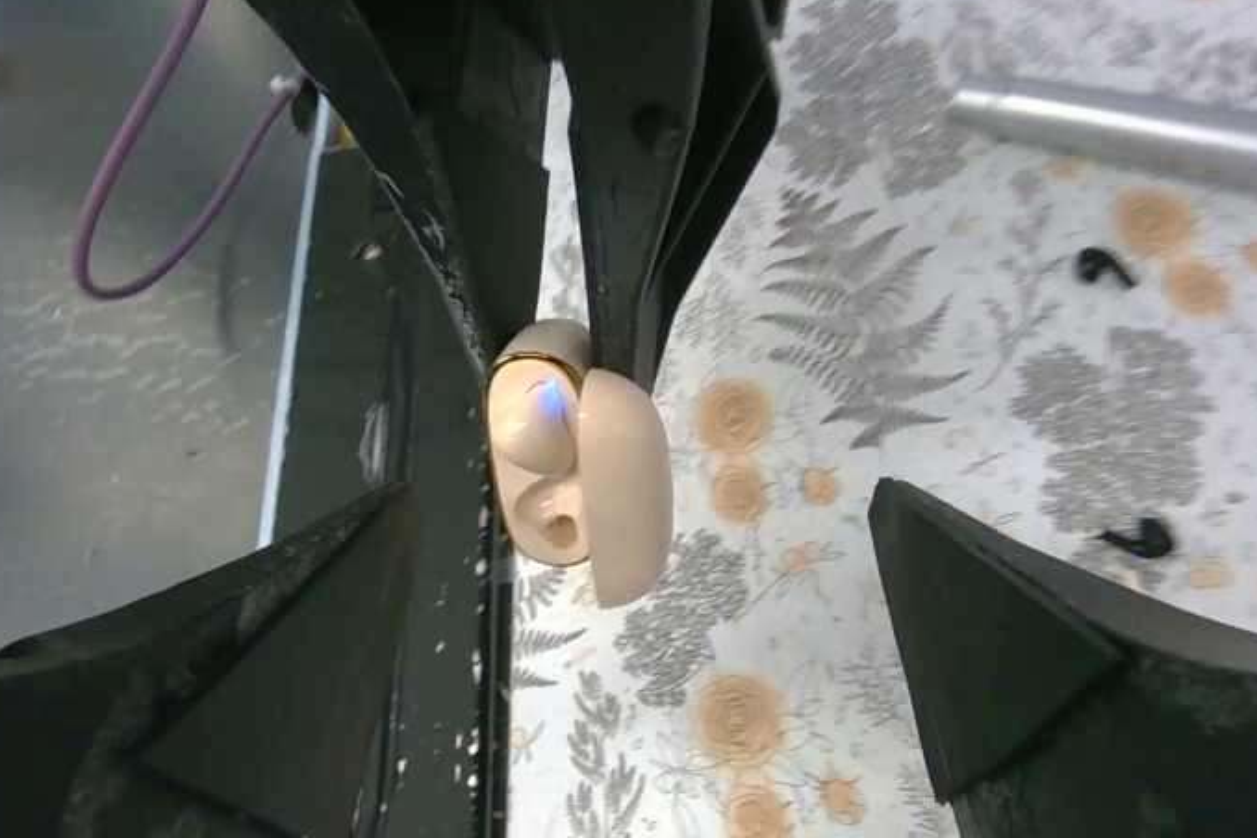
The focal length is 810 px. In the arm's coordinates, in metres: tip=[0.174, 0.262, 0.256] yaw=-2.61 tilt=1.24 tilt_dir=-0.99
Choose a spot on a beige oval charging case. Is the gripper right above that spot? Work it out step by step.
Beige oval charging case: pixel (579, 440)
Where the gripper would land: (645, 502)
Offset right in the image ≈ -0.012 m
Offset up in the image ≈ 0.011 m
Image right, in the arm's axes = (cos(yaw), sin(yaw)) = (cos(-2.61), sin(-2.61)) = (-0.862, -0.507)
Image up, in the arm's axes = (-sin(yaw), cos(yaw)) = (0.507, -0.862)
Move = offset right · image right + offset up · image up = -0.012 · (-0.862, -0.507) + 0.011 · (0.507, -0.862) = (0.016, -0.003) m
Goal = tip + move = (0.174, 0.262) + (0.016, -0.003) = (0.190, 0.259) m
Distance to move = √(0.016² + (-0.003)²) = 0.016 m
Lined up (within 0.02 m)? 0.016 < 0.02, so yes
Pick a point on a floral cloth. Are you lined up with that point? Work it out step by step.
Floral cloth: pixel (894, 345)
Where the gripper would land: (645, 502)
Offset right in the image ≈ 0.088 m
Offset up in the image ≈ 0.136 m
Image right, in the arm's axes = (cos(yaw), sin(yaw)) = (cos(-2.61), sin(-2.61)) = (-0.862, -0.507)
Image up, in the arm's axes = (-sin(yaw), cos(yaw)) = (0.507, -0.862)
Move = offset right · image right + offset up · image up = 0.088 · (-0.862, -0.507) + 0.136 · (0.507, -0.862) = (-0.007, -0.162) m
Goal = tip + move = (0.174, 0.262) + (-0.007, -0.162) = (0.167, 0.100) m
Distance to move = √((-0.007)² + (-0.162)²) = 0.162 m
Lined up (within 0.02 m)? 0.162 ≥ 0.02, so no
